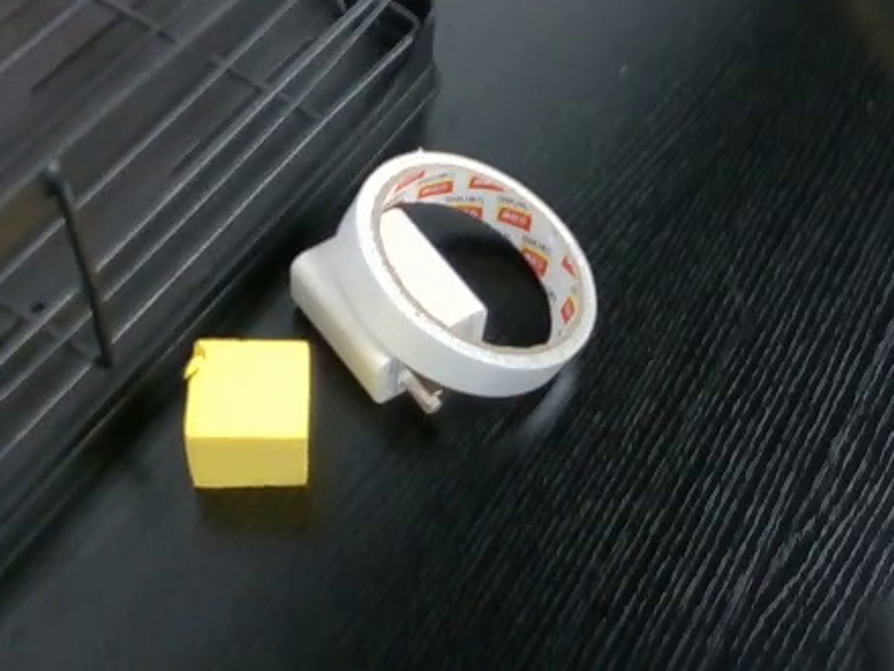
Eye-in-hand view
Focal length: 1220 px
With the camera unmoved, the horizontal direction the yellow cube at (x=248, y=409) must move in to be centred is right.
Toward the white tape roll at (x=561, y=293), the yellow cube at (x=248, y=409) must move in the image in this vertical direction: up.
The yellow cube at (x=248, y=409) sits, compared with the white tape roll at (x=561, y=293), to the left in the photo.
